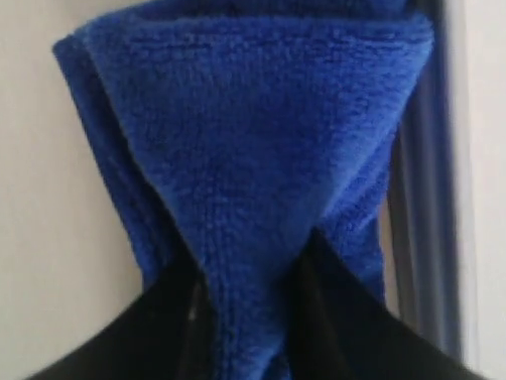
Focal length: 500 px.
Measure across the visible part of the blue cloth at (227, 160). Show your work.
Physical size ≈ 6.8 cm
Edges: (114, 205), (413, 87)
Apparent size = √((413 − 114)² + (205 − 87)²) = 321 px
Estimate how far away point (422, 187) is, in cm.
13.3
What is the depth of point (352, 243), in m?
0.106
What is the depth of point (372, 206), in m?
0.107
